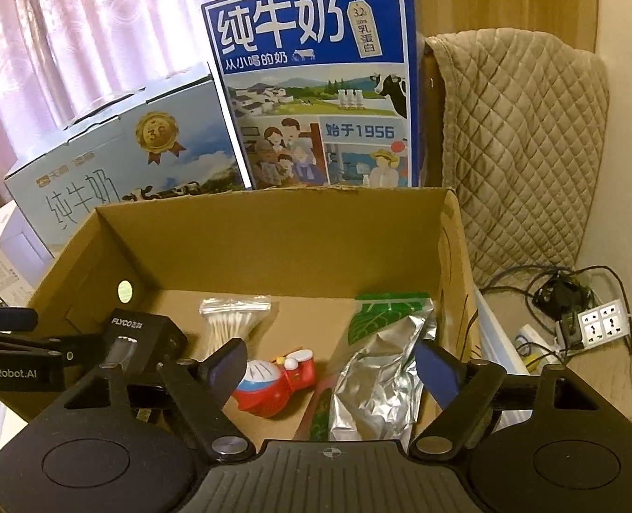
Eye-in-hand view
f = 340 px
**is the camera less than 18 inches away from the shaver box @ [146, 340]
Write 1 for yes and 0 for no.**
1

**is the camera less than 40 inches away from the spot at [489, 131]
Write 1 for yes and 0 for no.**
1

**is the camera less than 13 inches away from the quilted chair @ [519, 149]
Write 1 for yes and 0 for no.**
0

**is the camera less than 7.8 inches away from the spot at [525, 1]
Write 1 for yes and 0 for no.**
0

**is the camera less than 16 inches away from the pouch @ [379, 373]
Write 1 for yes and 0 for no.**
1

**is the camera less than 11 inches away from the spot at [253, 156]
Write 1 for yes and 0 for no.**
0

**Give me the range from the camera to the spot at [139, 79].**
41.4 inches.

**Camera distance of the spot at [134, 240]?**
13.0 inches.

